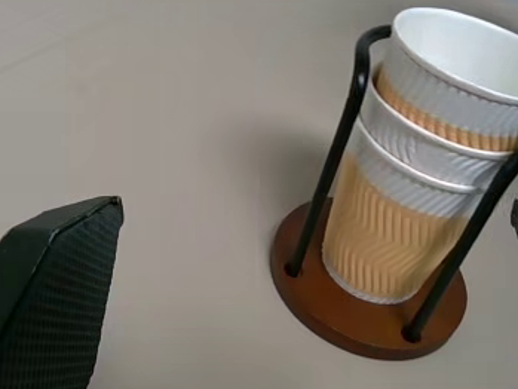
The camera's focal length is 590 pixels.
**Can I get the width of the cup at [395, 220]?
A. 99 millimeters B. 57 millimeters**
B

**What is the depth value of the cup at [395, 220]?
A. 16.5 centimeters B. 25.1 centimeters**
B

